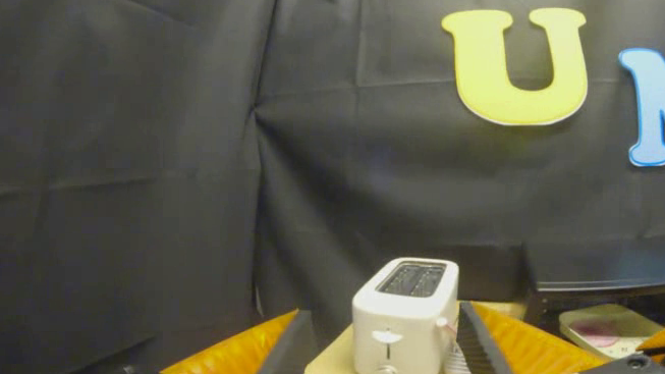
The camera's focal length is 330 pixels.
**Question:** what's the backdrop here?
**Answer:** creased black cloth

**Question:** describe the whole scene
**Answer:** A white toaster sits low in the frame between two orange and black gripper fingers. Behind it hangs a creased black cloth with a yellow letter U and part of a blue letter at the upper right. A dark box-like unit and a pale tray-like item are at the lower right.

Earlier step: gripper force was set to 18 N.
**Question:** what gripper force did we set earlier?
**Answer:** 18 N

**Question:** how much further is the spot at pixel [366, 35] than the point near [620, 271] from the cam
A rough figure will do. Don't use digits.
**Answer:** Fifty centimetres.

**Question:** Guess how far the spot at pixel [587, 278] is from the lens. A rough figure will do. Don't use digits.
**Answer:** Thirty-two centimetres.

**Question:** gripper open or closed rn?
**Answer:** open

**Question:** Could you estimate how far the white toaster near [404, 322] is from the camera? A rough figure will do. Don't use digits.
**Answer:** Thirty-eight centimetres.

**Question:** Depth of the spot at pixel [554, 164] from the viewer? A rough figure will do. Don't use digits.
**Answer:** Fifty-eight centimetres.

